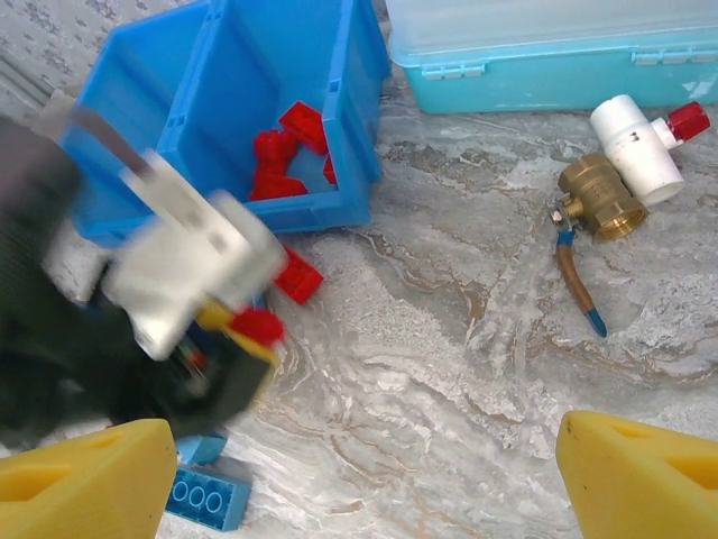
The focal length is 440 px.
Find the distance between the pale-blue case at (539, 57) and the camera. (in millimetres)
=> About 328 millimetres.
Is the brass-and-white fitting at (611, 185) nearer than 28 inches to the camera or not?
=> Yes.
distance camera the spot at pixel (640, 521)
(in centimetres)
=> About 6.8 centimetres.
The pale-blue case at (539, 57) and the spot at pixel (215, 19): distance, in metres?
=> About 0.302 metres.
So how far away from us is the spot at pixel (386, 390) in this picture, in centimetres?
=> About 32.8 centimetres.
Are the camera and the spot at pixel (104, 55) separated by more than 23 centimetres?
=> Yes.
